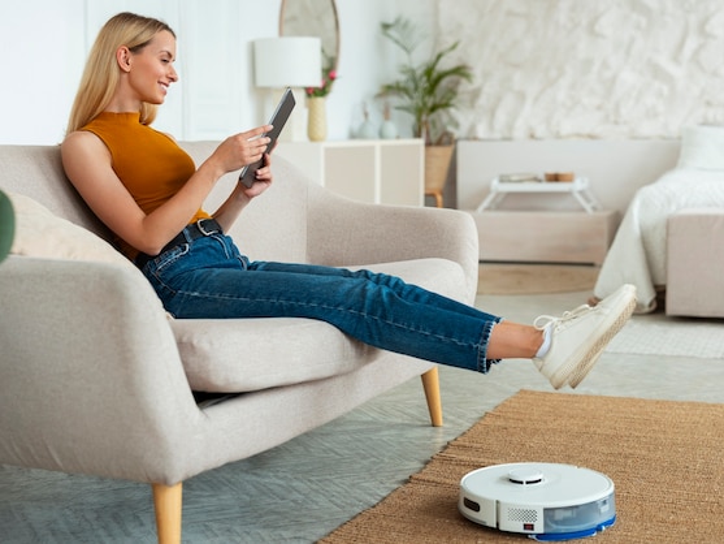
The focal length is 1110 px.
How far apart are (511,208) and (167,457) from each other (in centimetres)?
560

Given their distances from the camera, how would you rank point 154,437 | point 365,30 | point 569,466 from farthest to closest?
1. point 365,30
2. point 569,466
3. point 154,437

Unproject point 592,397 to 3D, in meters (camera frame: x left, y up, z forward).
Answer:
(-0.66, -0.36, 3.20)

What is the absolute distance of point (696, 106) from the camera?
6795mm

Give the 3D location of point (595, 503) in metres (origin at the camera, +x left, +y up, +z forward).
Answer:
(-0.42, -0.41, 2.00)

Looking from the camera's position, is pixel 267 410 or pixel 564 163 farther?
pixel 564 163

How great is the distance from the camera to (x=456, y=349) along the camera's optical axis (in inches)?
83.2

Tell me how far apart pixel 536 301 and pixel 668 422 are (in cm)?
236

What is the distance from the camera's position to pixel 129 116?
97.4 inches

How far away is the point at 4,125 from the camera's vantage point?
3.95 meters

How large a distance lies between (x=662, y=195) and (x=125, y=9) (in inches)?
95.6

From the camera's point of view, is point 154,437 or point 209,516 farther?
point 209,516

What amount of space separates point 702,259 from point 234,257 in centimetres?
263

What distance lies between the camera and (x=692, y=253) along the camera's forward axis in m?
4.52

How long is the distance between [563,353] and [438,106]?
5.13 metres

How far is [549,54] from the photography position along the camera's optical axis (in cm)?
713

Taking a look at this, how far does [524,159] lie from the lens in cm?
718

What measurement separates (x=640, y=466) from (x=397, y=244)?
0.94 metres

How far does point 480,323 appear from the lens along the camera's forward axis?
6.98 feet

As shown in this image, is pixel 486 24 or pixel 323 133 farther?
pixel 486 24

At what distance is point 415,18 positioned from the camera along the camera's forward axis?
7.46m

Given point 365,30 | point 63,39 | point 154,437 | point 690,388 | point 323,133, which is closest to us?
point 154,437

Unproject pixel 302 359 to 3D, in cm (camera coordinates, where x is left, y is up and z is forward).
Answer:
(11, -16, 209)
